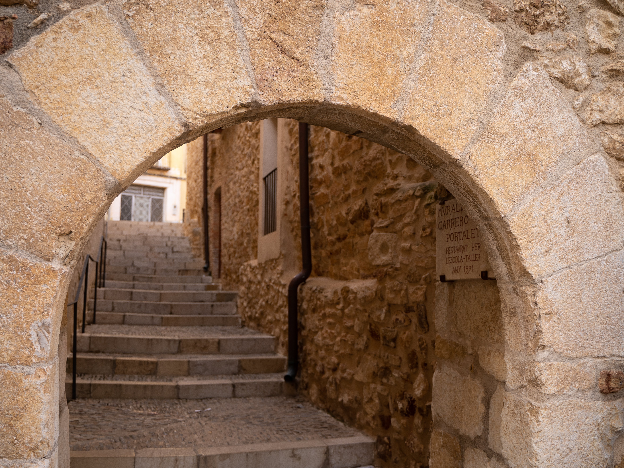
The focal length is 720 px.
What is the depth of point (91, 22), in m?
3.061
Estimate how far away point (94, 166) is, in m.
3.047
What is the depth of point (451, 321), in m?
3.967
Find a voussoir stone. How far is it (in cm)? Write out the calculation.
Location: (98, 90)
Endpoints: (47, 29), (155, 156)
Span in pixels = sqrt((155 - 47)^2 + (156 - 29)^2) = 167 px
Actual span: about 71.1 cm
Distance = focal length * actual span / span in pixels = 720 * 71.1 / 167 = 306.5 cm
